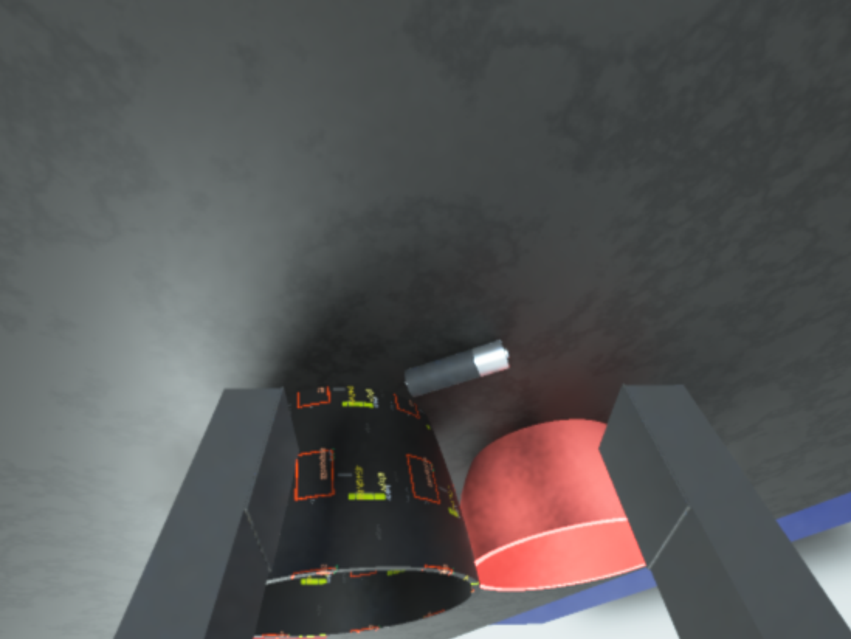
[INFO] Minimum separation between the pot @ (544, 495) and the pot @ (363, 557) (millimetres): 15
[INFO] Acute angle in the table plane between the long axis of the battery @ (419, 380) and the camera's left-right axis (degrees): 19
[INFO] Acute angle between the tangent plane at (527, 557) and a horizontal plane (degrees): 84
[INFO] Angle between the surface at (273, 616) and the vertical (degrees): 2
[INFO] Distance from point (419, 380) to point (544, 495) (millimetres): 100
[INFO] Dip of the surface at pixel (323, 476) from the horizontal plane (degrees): 84
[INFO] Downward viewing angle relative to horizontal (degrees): 43
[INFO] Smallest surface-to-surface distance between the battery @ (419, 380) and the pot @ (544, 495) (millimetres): 76
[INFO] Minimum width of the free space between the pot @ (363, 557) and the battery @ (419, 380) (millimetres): 13
